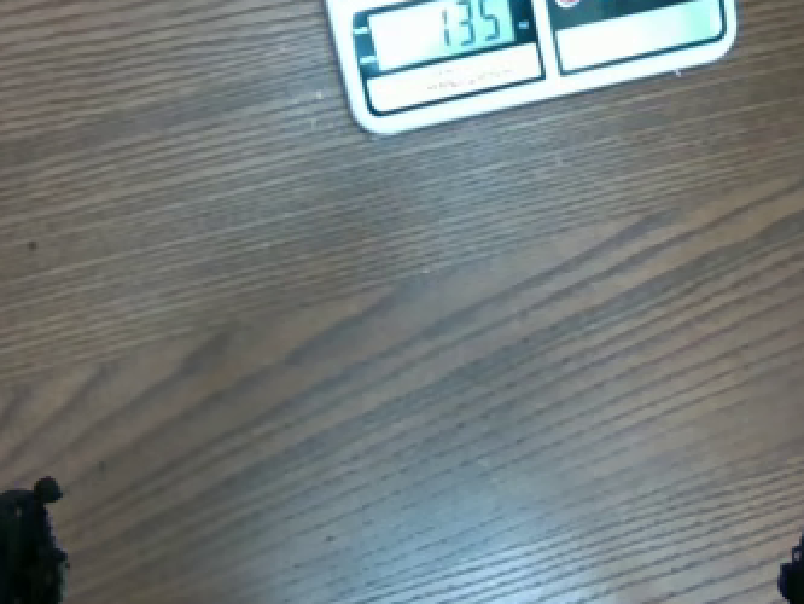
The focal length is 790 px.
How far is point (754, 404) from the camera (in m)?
0.334
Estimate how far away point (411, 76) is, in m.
0.293
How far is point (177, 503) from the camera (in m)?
0.315
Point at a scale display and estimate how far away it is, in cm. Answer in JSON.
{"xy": [464, 25], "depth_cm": 29.2}
